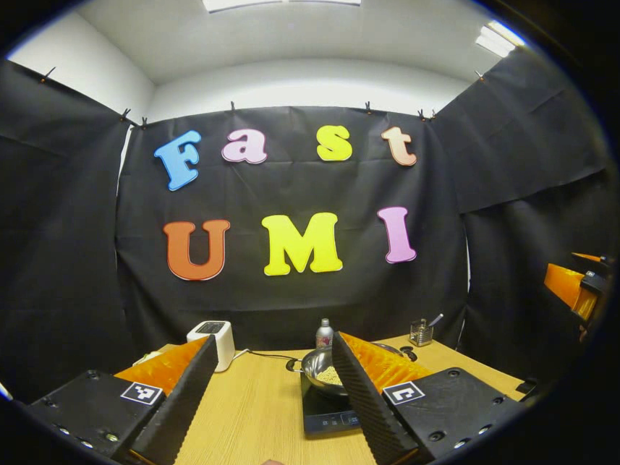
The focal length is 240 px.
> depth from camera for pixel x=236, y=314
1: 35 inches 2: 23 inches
1
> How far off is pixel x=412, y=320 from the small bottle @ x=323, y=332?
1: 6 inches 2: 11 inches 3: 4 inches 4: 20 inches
4
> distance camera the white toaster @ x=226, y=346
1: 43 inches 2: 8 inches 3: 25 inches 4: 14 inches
3
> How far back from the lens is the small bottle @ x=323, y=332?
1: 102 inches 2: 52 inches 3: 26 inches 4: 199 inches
3
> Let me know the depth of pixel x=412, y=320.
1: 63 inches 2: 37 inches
2
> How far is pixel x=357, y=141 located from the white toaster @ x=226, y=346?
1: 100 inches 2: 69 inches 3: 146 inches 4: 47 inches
4
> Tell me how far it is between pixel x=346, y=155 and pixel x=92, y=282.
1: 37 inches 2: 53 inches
2
